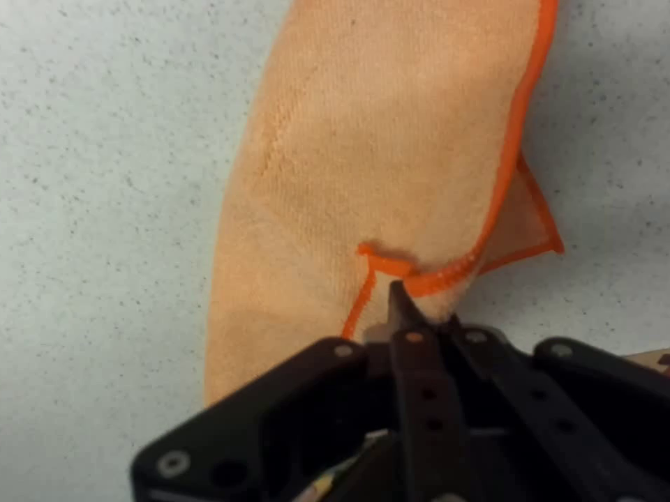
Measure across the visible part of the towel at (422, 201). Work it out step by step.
Real size ~ 16.3 cm
Opposite edges: (223, 201), (544, 201)
Size in the image = 544 - 223 = 321 px
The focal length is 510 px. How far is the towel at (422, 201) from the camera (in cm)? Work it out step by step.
Distance = focal length * real size / size in the image = 510 * 16.3 / 321 = 25.9 cm
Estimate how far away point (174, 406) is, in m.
0.339
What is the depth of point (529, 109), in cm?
23.7
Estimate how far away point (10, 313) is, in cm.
30.8
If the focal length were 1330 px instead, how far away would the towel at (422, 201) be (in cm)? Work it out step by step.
Distance = focal length * real size / size in the image = 1330 * 16.3 / 321 = 67.5 cm
